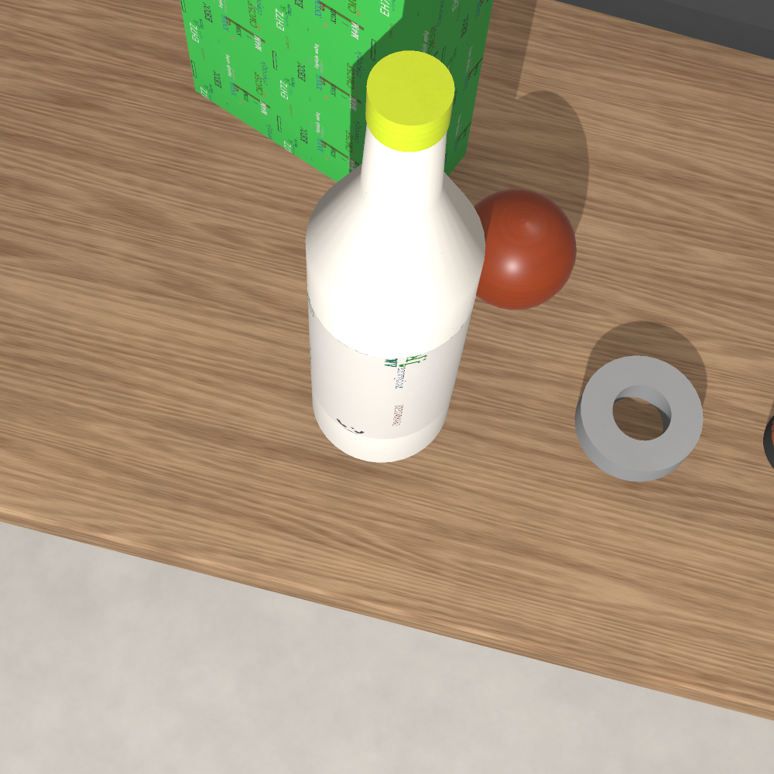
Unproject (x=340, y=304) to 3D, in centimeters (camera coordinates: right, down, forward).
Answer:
(-1.9, -3.4, 54.2)

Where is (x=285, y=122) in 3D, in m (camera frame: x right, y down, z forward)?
(-0.058, -0.151, 0.753)

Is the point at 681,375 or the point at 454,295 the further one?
the point at 681,375

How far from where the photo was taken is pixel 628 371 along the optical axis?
0.72 metres

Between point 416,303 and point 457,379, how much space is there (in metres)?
0.20

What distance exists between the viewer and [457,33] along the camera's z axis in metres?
0.63

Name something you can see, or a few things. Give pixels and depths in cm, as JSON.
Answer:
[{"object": "bottle", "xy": [392, 272], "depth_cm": 52.1}, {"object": "ball", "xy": [524, 249], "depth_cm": 69.3}]

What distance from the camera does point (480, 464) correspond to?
0.72 m

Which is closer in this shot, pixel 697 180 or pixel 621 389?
pixel 621 389

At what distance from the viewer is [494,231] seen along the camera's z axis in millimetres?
697

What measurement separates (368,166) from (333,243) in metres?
0.06

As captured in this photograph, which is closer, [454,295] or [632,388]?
[454,295]

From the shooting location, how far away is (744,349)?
0.75m

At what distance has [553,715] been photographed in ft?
4.43

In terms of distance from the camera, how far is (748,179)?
787 millimetres

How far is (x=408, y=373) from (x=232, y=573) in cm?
17.4

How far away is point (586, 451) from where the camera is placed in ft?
2.36

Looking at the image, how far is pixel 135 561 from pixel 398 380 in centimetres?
85.6
